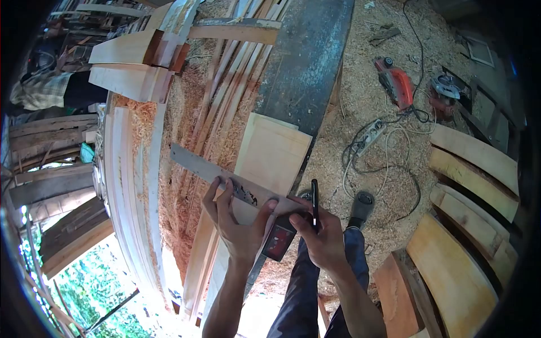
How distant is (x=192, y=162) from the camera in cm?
31.4

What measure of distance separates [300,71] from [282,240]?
296 millimetres

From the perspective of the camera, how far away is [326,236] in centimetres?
22.7

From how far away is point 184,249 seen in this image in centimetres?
91.1

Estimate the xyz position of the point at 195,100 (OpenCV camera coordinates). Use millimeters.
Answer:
(-411, -400, 887)

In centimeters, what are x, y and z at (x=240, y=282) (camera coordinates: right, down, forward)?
(-4.6, 19.8, 25.6)

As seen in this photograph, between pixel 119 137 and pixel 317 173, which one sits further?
pixel 317 173

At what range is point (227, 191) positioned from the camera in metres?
0.276

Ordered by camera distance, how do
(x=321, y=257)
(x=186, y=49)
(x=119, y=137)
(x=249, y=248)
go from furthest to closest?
(x=119, y=137)
(x=186, y=49)
(x=249, y=248)
(x=321, y=257)

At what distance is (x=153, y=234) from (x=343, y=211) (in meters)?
0.927

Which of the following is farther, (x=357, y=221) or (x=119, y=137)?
(x=357, y=221)

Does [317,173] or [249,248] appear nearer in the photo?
[249,248]

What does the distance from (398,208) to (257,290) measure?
1.182 meters

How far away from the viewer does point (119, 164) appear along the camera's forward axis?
1.451ft

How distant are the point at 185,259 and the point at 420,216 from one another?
1.426 m

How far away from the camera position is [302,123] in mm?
286

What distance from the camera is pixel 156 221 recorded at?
1.895 ft

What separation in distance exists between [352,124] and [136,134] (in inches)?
34.91

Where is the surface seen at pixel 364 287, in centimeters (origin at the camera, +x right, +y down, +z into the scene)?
(33.3, 39.8, 41.6)

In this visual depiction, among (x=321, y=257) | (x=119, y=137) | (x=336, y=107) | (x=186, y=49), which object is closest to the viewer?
(x=321, y=257)

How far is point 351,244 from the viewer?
2.000 ft

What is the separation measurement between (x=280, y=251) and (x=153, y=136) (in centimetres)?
48.0

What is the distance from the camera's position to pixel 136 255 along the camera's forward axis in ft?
1.900
